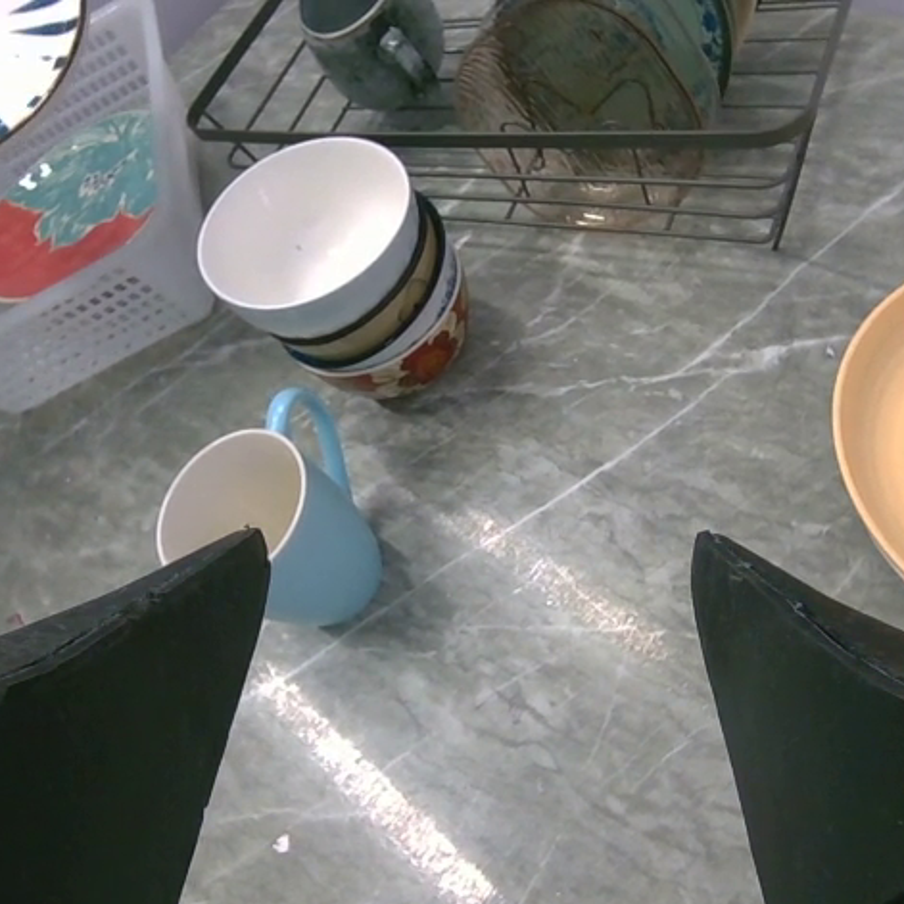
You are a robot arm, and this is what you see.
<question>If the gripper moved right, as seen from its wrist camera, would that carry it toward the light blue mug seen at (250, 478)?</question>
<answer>No.</answer>
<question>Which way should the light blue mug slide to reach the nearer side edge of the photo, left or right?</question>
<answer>Left.</answer>
